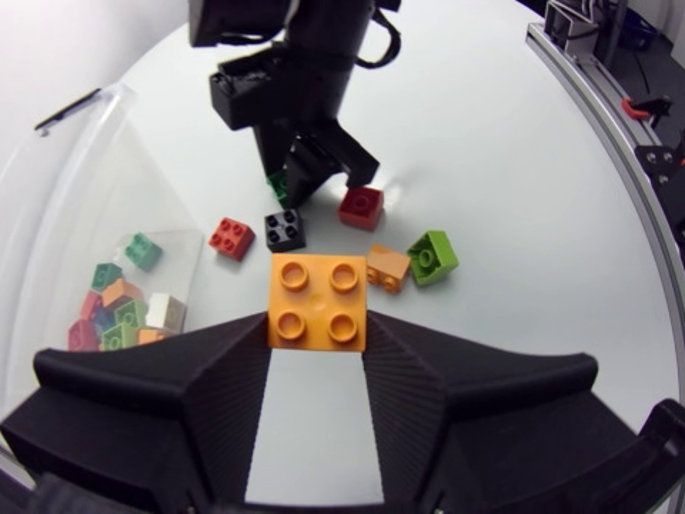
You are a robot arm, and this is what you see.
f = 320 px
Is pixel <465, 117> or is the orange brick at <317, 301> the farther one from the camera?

pixel <465, 117>

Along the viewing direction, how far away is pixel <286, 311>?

9.2 cm

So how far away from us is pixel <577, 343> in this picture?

21.5 cm

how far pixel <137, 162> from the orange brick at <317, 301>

19.8 cm

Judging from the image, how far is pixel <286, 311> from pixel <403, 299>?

17.9 cm

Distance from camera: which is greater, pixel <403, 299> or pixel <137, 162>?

pixel <403, 299>

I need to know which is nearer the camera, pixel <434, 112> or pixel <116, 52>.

pixel <434, 112>

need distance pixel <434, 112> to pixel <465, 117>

3.8 cm

